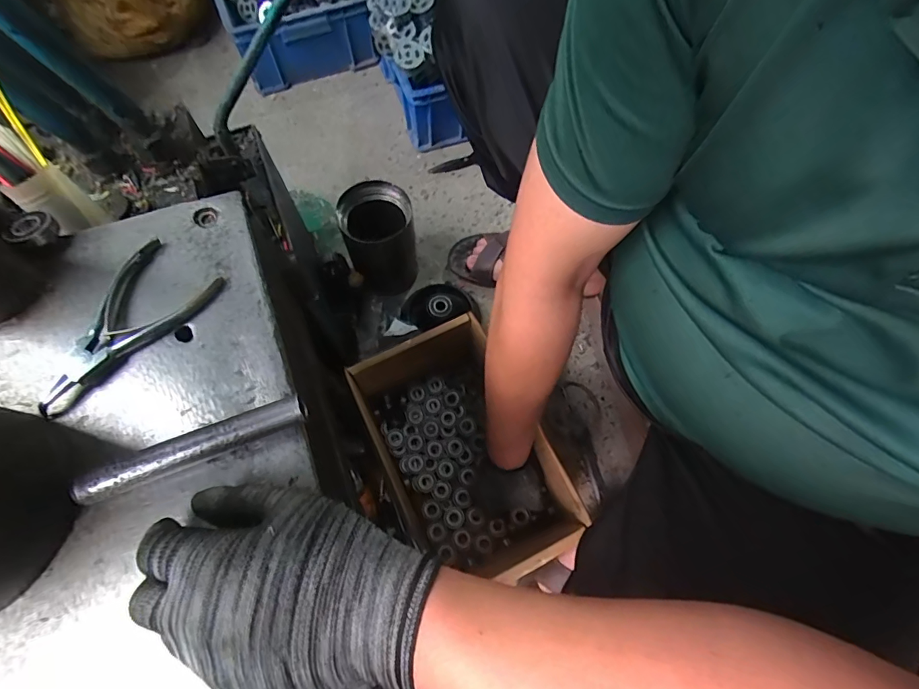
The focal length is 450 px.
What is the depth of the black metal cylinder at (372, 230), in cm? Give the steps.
Edge pixels: (368, 180), (390, 296)
True span across the view ≈ 20.5 cm
Span in pixels = sqrt((390 - 368)^2 + (296 - 180)^2) = 118 px
Depth = focal length * true span / span in pixels = 450 * 20.5 / 118 = 78.2 cm
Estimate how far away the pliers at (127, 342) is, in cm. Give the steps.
Edge pixels: (39, 414), (224, 279)
True span across the view ≈ 16.4 cm
Span in pixels = sqrt((224 - 39)^2 + (414 - 279)^2) = 229 px
Depth = focal length * true span / span in pixels = 450 * 16.4 / 229 = 32.2 cm
